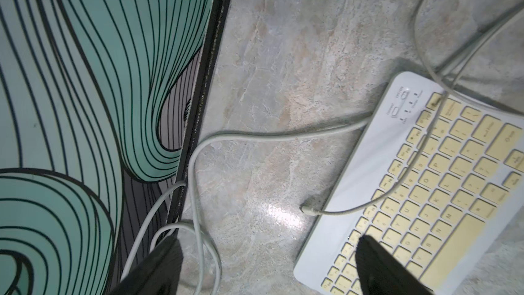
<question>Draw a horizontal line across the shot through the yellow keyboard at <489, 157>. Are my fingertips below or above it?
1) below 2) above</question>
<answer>1</answer>
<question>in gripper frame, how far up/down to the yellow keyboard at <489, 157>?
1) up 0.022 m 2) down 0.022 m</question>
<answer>2</answer>
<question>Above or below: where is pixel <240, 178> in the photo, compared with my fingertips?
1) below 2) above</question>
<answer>2</answer>
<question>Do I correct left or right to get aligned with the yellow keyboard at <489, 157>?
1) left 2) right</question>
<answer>2</answer>
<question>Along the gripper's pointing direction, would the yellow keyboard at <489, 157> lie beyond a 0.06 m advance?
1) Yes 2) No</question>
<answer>1</answer>
